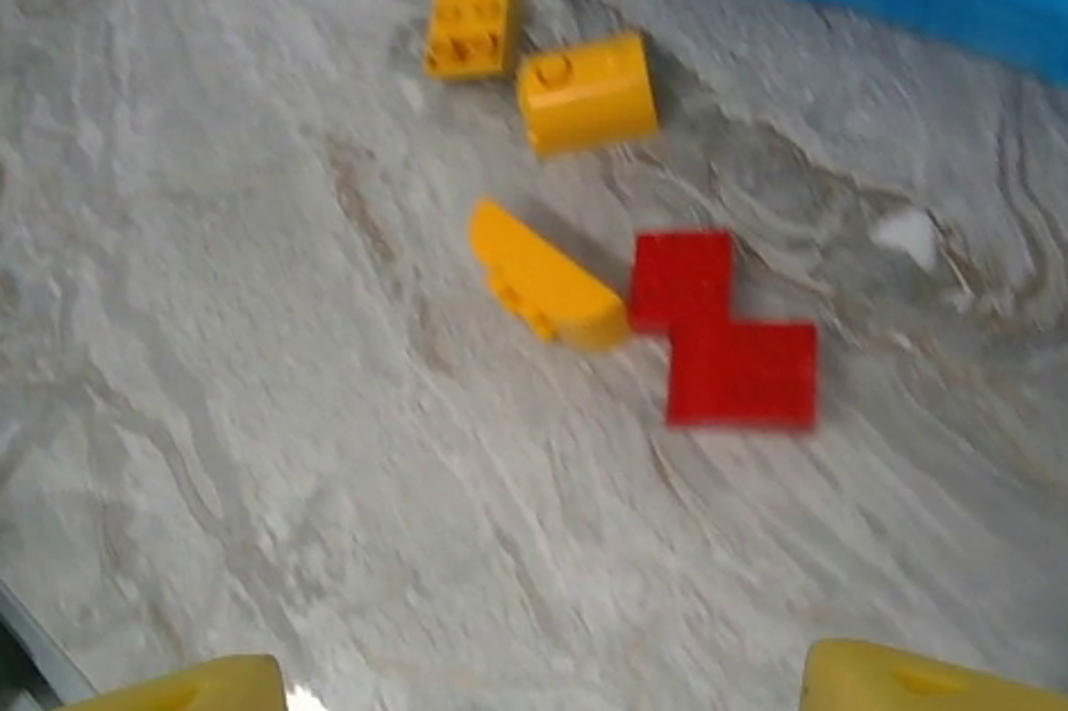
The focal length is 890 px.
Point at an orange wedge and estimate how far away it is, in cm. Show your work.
Pixel: (546, 278)
Opposite edges: (468, 230), (618, 345)
Span in the image = sqrt((618 - 468)^2 + (345 - 230)^2) = 189 px
Real span ≈ 6.4 cm
Depth = focal length * real span / span in the image = 890 * 6.4 / 189 = 30.1 cm
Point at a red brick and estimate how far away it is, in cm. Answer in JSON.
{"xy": [723, 335], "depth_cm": 27.9}
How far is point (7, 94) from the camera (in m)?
0.433
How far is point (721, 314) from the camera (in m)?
0.282
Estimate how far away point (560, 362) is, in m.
0.310
